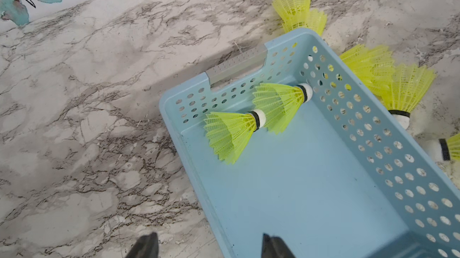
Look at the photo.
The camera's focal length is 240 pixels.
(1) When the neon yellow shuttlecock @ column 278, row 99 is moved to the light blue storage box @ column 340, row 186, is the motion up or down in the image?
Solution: down
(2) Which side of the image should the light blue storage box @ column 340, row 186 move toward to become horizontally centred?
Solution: left
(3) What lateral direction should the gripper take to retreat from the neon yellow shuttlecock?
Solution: left
